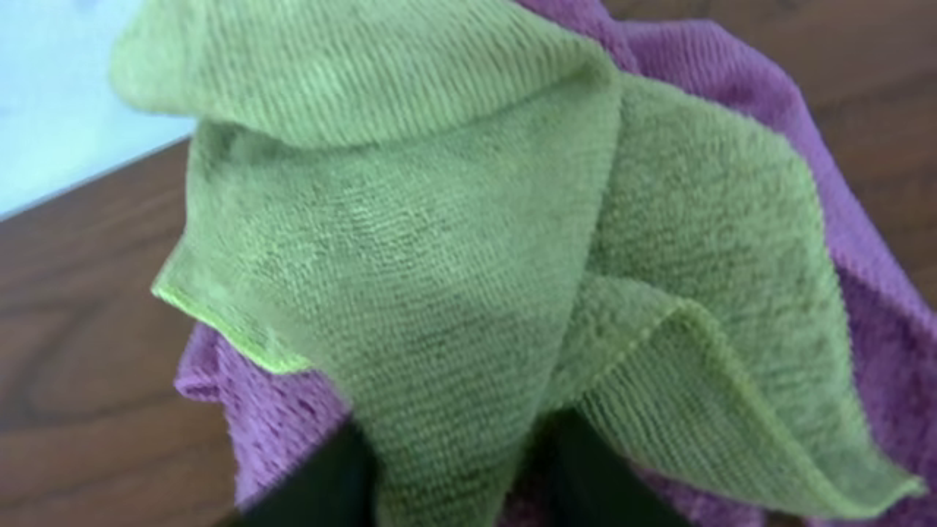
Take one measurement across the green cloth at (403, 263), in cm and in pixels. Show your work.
Physical size: about 17.4 cm
Edges: (166, 263), (830, 263)
Size in the image = 830 - 166 = 664 px
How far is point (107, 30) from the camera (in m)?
0.18
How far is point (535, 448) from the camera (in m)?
0.08
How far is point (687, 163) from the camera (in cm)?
9.9
